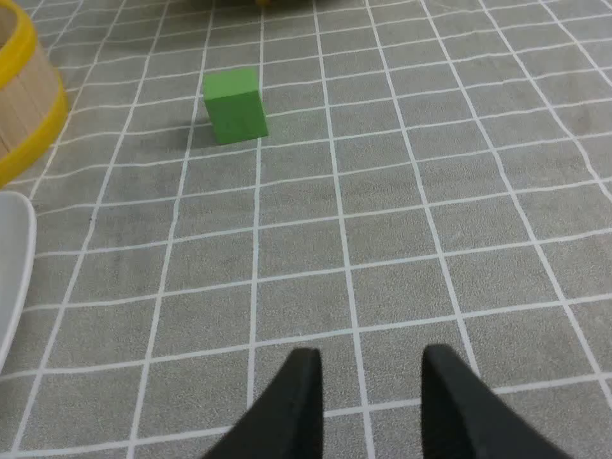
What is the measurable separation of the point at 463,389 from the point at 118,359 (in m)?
0.215

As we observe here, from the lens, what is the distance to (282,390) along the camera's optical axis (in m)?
0.095

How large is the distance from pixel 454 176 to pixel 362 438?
6.72 inches

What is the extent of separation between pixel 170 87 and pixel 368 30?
17.2 cm

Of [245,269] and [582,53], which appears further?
[582,53]

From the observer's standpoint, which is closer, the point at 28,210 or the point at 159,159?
the point at 28,210

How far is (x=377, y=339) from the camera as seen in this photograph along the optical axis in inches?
10.16

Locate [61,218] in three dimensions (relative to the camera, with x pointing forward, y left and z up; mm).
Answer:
(359, 146, 7)

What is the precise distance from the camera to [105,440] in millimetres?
244

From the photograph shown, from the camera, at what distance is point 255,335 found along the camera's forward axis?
27.1 cm

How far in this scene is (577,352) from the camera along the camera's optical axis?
0.238m

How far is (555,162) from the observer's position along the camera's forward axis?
1.083 ft

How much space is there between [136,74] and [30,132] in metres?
0.114

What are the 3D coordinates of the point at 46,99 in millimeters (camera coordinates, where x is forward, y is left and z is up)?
(425, 182, 92)

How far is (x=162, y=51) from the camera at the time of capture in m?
0.515

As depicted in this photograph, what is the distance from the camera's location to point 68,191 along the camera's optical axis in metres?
0.379

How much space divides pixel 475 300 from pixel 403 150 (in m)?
0.127

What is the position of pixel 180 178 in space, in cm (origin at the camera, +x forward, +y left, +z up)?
(37.3, 7.9, 3.2)

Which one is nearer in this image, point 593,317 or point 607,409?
point 607,409

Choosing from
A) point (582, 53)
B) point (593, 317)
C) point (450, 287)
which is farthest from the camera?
point (582, 53)

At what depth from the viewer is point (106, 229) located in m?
0.345

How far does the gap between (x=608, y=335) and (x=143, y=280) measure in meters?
0.226

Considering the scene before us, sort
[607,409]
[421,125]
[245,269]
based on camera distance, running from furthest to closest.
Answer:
1. [421,125]
2. [245,269]
3. [607,409]
